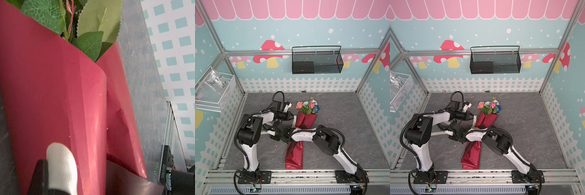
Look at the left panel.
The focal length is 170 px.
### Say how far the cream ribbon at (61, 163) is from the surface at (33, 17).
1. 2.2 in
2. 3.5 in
2

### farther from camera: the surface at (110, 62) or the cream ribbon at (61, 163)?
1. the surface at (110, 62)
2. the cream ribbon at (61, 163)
1

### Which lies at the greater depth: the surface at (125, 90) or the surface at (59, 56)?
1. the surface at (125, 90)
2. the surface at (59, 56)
1

